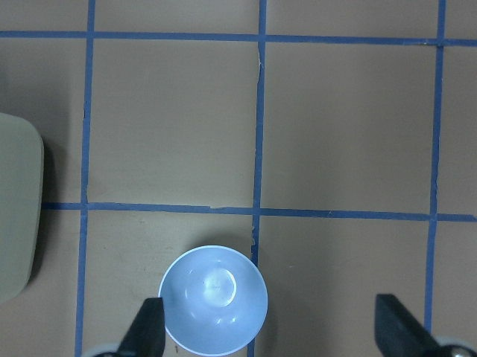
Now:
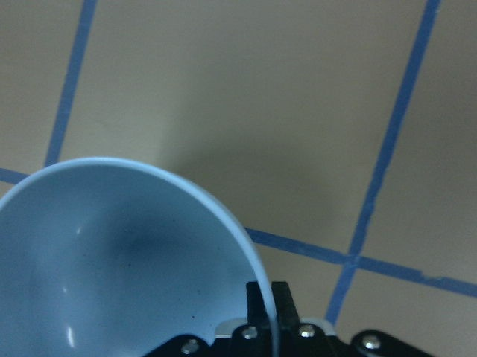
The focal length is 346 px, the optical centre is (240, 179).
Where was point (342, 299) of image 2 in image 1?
[437, 238]
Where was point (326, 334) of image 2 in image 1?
on the gripper
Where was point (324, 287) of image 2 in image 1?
[426, 234]
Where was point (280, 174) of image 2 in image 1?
[387, 177]
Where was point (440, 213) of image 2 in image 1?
out of view
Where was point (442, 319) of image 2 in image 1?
out of view
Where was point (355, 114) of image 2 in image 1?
[418, 136]
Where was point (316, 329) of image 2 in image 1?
on the gripper
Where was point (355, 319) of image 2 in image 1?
[447, 248]
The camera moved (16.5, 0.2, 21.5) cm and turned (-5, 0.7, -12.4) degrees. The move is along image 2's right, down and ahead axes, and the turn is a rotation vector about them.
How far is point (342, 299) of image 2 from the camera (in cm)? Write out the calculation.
Match in image 1: (437, 238)
Lens distortion: small
With the camera's turn undone = (437, 238) rotated by (5, -0.7, 12.4) degrees = (415, 247)
Parallax in x = 415 - 342 = 73 px
Pixels from centre = 415 - 240 = 175 px
Depth = (focal length * move right - pixels from centre * move ahead) / parallax = (346 * 16.5 - 175 * 21.5) / 73 = (5709 - 3762.5) / 73 = 1946.5 / 73 = 26.7 cm
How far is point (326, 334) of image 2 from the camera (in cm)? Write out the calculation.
Match in image 1: it moves with the camera, so can't triangulate
Depth by eye ~ 11.6 cm
